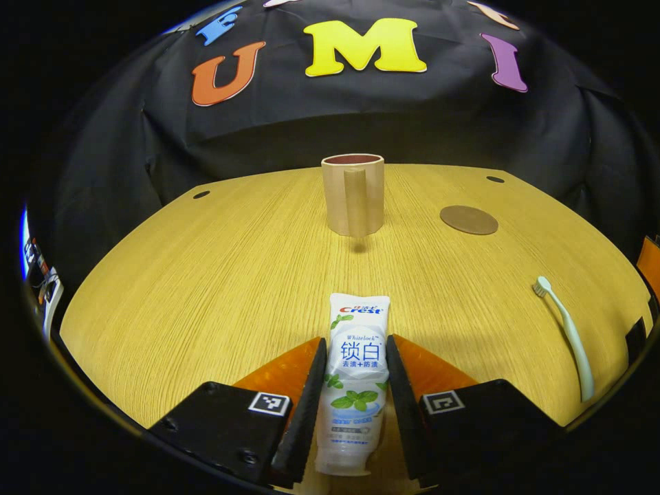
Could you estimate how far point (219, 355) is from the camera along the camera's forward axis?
0.517 ft

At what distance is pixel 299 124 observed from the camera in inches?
20.56

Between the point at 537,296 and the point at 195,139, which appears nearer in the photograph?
the point at 537,296

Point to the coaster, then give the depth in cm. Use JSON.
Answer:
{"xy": [468, 220], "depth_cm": 28.4}

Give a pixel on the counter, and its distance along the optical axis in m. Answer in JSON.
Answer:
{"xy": [209, 274], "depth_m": 0.254}

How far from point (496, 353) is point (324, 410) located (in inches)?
5.61

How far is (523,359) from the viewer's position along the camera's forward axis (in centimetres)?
10.5

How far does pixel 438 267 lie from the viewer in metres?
0.217

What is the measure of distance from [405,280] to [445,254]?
71mm

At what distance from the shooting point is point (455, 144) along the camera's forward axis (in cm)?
49.4

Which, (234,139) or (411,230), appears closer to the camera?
(411,230)

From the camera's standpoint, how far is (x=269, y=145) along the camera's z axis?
56.7cm

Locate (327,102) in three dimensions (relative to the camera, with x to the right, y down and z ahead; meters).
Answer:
(-0.023, -0.447, 0.475)

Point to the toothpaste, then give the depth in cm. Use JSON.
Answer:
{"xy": [355, 372], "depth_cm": 11.0}

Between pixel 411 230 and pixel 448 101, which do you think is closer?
pixel 411 230

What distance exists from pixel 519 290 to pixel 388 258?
15.8 cm

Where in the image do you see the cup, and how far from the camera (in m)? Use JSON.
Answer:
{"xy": [353, 195], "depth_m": 0.218}

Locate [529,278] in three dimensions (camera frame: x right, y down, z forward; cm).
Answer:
(22.8, 4.0, 17.3)

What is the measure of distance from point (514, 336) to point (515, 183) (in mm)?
541

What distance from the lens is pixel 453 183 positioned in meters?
0.416

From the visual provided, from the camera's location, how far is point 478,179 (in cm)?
43.8
